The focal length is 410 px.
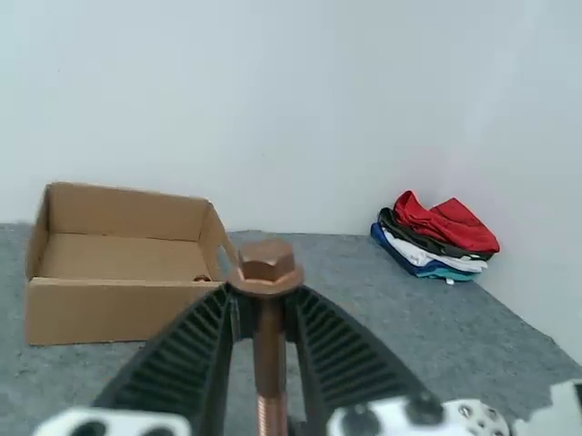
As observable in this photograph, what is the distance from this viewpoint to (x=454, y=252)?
691 millimetres

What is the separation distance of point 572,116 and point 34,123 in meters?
0.729

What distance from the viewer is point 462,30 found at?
652 millimetres

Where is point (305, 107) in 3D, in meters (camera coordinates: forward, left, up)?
(0.588, -0.022, 0.159)

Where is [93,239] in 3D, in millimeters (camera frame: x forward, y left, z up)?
(496, 236, -25)

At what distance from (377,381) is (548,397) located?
0.562m

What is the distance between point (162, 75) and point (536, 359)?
0.631 m

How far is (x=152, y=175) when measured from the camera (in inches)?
20.88

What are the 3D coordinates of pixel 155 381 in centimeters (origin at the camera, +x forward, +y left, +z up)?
(8.7, 2.8, -3.4)

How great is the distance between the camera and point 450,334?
22.53 inches

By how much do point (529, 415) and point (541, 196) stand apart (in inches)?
13.72

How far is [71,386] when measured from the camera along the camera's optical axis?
1.052ft

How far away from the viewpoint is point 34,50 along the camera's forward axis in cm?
40.7

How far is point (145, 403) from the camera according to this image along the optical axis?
8.1cm

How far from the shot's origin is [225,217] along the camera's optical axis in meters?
0.618

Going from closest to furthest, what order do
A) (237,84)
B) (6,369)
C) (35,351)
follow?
(6,369) → (35,351) → (237,84)

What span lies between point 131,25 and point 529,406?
62.7 centimetres

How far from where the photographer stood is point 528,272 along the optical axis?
2.234 ft

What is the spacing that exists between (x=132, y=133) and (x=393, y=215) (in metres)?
0.474

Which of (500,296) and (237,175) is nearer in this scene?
(237,175)

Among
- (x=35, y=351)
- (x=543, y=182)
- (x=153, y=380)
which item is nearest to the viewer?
(x=153, y=380)

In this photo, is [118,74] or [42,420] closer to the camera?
[42,420]

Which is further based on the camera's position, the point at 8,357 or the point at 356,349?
the point at 8,357
